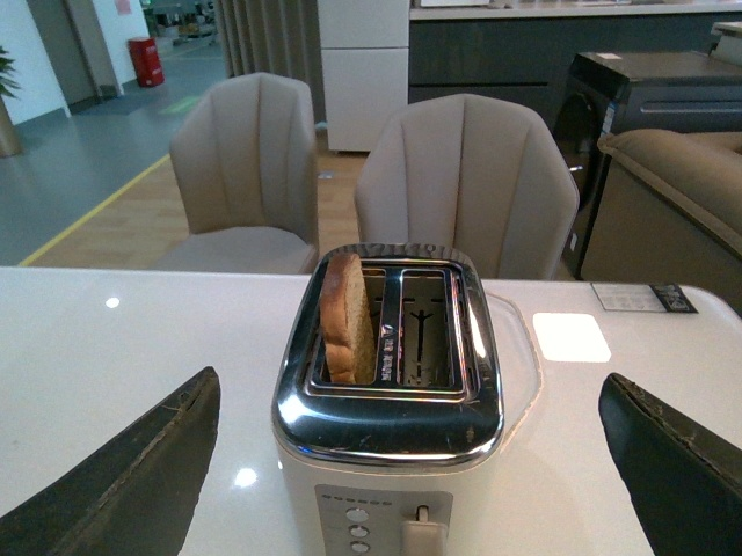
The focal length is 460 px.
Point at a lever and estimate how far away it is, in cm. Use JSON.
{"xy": [421, 526], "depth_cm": 28.5}
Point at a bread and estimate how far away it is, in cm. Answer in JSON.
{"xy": [346, 319], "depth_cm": 32.9}
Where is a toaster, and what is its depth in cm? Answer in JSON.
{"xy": [388, 462], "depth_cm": 26.7}
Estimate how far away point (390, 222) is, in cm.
111.7
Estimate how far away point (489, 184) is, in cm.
111.6
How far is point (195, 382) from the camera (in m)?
0.092
